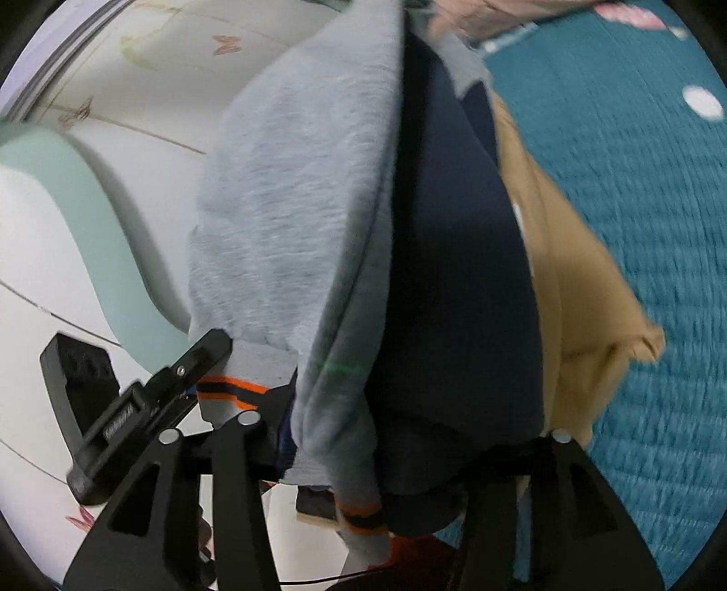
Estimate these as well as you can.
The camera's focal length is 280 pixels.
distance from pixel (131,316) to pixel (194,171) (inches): 10.6
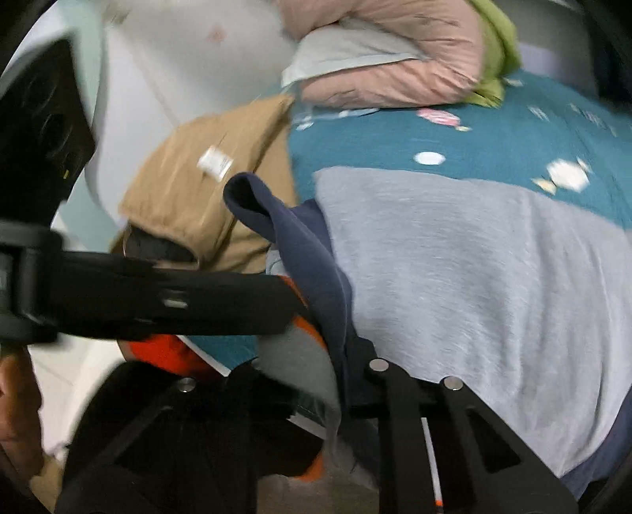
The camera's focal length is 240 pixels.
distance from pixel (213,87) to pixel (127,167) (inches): 14.9
